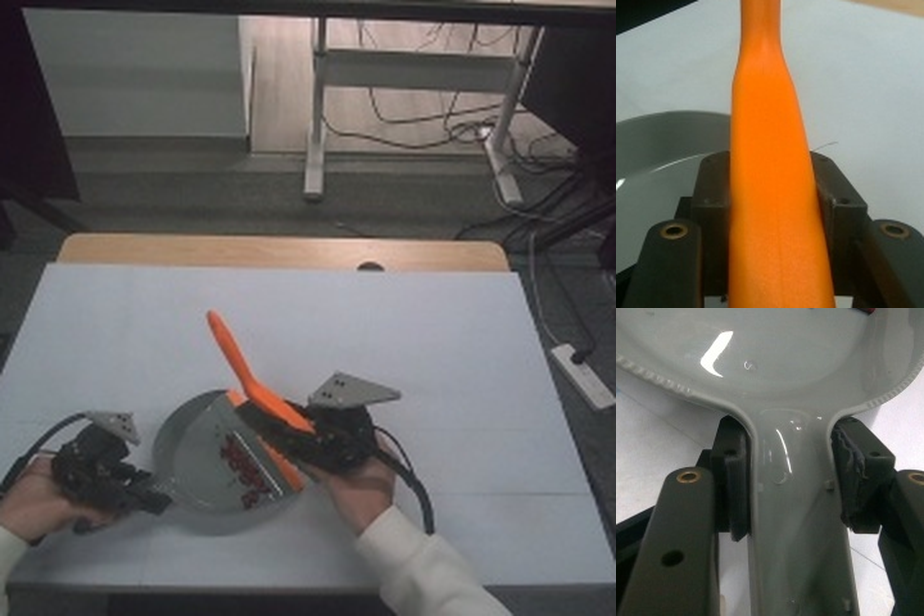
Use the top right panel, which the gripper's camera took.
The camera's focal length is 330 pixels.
Question: How far from the camera would you say the spot at (784, 156) is? Roughly is fine. Reply in plain English.
Answer: Its depth is about 91 mm.

Question: How far from the camera would you say the orange shaft near (776, 206) is? Roughly is fine. Reply in plain English.
Answer: Its depth is about 82 mm.

Question: How far from the camera would you say the spot at (912, 233) is? Roughly is fine. Reply in plain English.
Answer: Its depth is about 73 mm.

Question: How far from the camera would you say the spot at (875, 81) is? Roughly is fine. Reply in plain English.
Answer: Its depth is about 296 mm.

